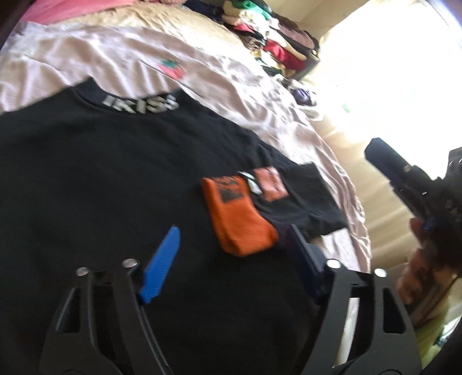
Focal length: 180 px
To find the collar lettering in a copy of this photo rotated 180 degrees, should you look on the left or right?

right

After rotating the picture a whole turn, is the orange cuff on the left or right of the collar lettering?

right

